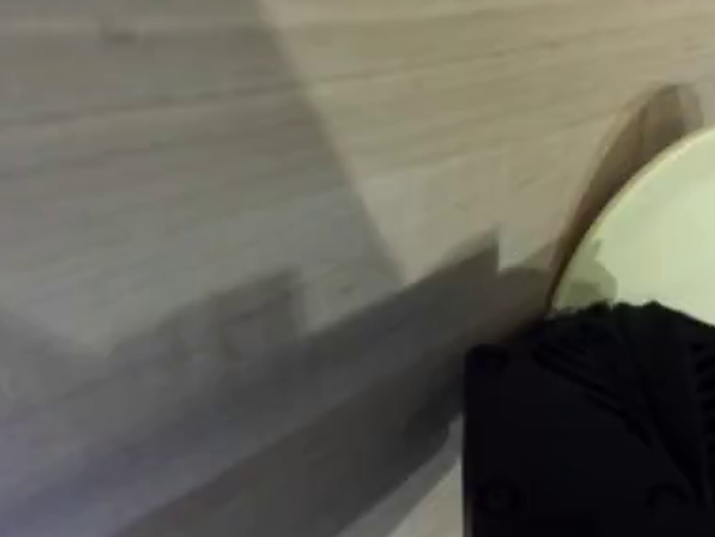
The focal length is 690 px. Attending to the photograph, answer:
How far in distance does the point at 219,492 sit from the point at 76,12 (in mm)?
78

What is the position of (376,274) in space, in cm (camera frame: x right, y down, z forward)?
(0.4, 0.1, 12.8)

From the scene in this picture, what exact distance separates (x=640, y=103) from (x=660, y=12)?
2.4 cm

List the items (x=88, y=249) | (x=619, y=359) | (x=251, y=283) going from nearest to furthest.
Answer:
(x=88, y=249)
(x=251, y=283)
(x=619, y=359)

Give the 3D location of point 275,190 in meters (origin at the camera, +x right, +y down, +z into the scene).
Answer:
(-0.012, -0.011, 0.103)

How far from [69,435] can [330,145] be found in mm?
54

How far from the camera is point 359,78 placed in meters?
0.11

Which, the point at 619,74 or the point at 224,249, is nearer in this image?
the point at 224,249

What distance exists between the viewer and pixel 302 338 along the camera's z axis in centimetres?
12.0

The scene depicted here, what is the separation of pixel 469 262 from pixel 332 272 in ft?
0.14

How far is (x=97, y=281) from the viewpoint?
0.291ft

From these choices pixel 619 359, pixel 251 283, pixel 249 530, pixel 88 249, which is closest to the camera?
pixel 88 249

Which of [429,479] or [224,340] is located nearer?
[224,340]

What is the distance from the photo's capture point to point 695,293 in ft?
0.66

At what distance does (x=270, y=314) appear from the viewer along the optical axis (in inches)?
4.41

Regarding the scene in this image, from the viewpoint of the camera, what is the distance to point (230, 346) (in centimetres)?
10.9

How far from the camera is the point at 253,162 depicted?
0.322 feet

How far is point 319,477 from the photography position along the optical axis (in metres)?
0.14

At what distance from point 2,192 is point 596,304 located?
0.477ft

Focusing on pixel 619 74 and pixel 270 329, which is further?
pixel 619 74

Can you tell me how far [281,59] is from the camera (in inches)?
3.73

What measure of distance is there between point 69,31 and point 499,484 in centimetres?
10.1

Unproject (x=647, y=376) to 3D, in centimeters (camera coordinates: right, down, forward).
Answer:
(7.0, 2.6, 15.8)
